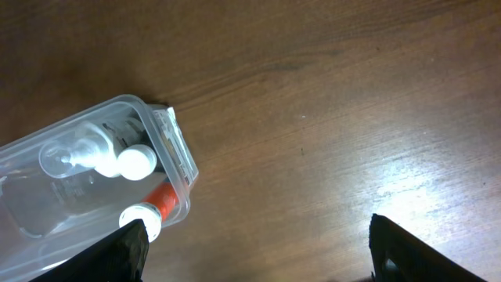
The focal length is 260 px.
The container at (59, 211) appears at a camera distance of 36.8 centimetres.
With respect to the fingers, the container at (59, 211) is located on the left.
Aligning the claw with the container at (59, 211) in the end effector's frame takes 27.7 centimetres left and 17.7 centimetres down.
